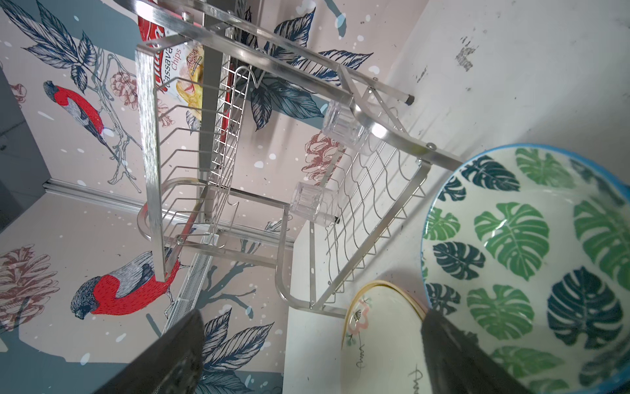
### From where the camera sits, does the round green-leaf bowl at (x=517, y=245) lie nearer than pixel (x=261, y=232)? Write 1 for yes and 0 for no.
1

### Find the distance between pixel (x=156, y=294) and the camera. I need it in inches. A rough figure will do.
29

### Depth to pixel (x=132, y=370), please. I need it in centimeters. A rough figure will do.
6

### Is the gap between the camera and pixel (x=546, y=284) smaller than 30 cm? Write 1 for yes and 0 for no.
1

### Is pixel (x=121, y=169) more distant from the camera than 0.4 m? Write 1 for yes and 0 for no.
1

